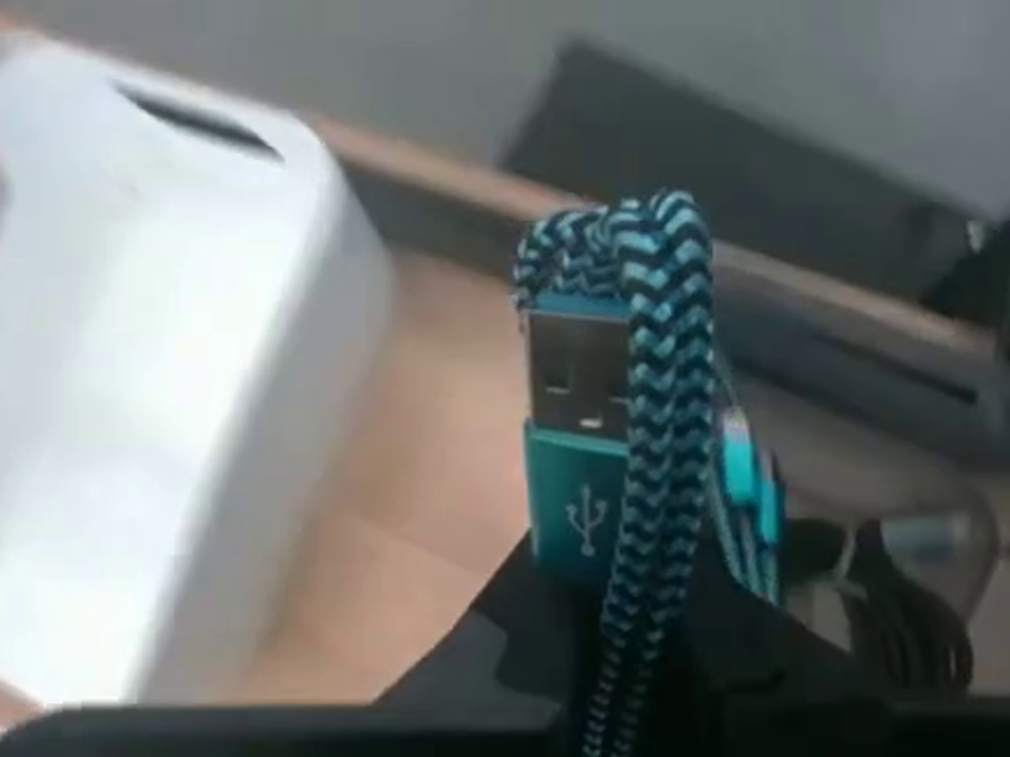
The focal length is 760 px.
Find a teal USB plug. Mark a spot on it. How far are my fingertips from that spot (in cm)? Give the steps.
Where the fingertips would meet: pixel (576, 543), depth ≈ 10.9 cm
Teal USB plug: pixel (572, 323), depth ≈ 7.3 cm
Ahead = object depth - fingertip depth = 7.3 - 10.9 = -3.6 cm
Right of the fingertips ≈ -0.4 cm
Down from the fingertips ≈ -2.7 cm
Straight-line distance = sqrt(ahead^2 + right^2 + down^2) = sqrt((-3.6)^2 + (-0.4)^2 + (-2.7)^2) = 4.5 cm
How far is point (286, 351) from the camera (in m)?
0.22
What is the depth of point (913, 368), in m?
0.20
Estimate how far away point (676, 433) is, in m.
0.07
